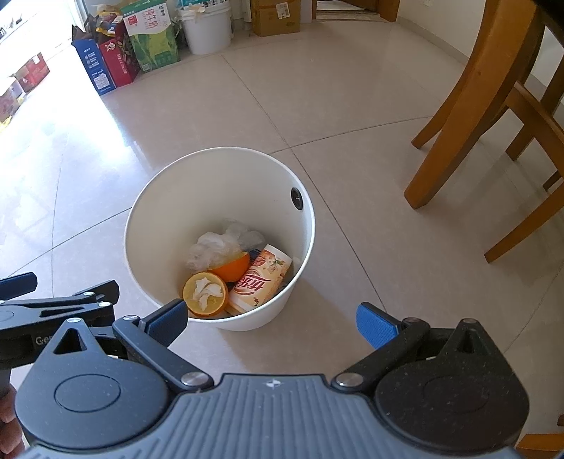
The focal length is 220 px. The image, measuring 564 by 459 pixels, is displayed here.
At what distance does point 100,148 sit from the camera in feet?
1.902

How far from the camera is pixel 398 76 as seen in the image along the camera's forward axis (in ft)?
2.365

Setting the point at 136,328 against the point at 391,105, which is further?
the point at 391,105

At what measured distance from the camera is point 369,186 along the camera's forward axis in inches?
20.68

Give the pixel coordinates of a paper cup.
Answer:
(259,281)

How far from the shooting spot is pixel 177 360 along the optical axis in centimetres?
6.2

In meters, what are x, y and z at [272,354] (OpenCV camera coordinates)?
(-0.001, 0.245, 0.394)

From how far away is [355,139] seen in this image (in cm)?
57.7

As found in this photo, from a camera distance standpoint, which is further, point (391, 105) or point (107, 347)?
point (391, 105)

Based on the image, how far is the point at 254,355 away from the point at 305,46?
120.2 centimetres

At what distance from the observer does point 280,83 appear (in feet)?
2.168

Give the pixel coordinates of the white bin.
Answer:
(155,219)

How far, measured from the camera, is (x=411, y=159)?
0.547 metres

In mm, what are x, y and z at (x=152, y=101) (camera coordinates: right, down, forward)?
(-440, -468, 646)

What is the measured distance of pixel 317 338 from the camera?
402mm

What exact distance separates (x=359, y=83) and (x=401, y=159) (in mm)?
369

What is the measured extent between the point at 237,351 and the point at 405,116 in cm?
83.5

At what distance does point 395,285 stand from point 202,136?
0.604 meters
